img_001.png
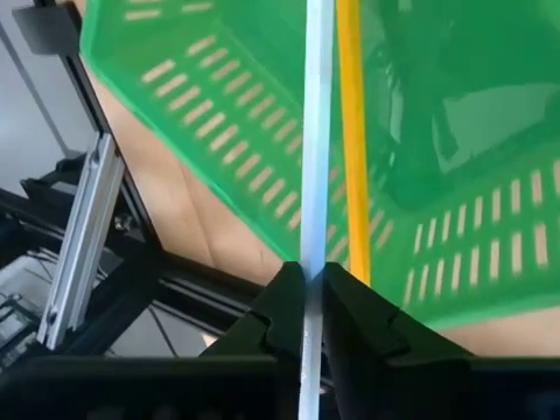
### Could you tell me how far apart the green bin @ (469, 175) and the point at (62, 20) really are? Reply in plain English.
I get 220mm.

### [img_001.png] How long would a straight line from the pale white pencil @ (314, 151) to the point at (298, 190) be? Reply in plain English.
They're about 48mm apart.

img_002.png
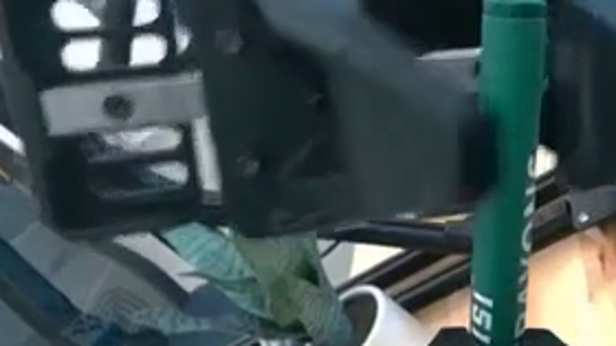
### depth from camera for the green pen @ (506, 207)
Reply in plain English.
The green pen @ (506, 207) sits about 89mm away.

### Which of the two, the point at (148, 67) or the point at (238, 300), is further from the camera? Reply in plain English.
The point at (238, 300), I'd say.

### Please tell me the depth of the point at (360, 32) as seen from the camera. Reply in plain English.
The camera is 122mm from the point at (360, 32).

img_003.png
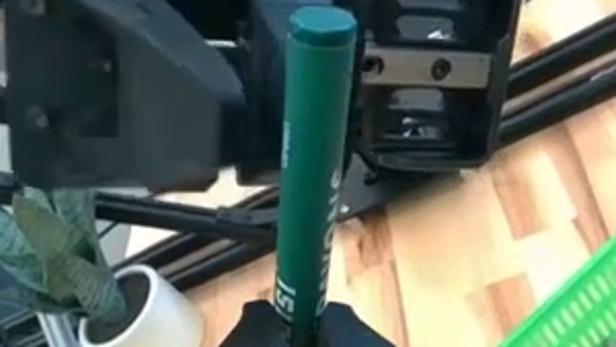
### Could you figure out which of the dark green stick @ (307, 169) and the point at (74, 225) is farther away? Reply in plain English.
That would be the point at (74, 225).

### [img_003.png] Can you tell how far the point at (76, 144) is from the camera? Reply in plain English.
I'd estimate 144mm.

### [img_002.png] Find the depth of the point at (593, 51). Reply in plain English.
124mm.

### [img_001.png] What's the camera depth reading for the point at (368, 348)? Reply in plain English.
It's about 67mm away.

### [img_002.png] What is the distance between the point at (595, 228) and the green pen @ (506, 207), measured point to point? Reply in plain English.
It's about 531mm.

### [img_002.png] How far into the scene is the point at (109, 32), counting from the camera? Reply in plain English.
The point at (109, 32) sits about 168mm away.

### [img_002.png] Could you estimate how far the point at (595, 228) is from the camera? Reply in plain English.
I'd estimate 573mm.

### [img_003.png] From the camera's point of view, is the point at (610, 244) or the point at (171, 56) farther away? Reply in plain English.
The farther one is the point at (610, 244).

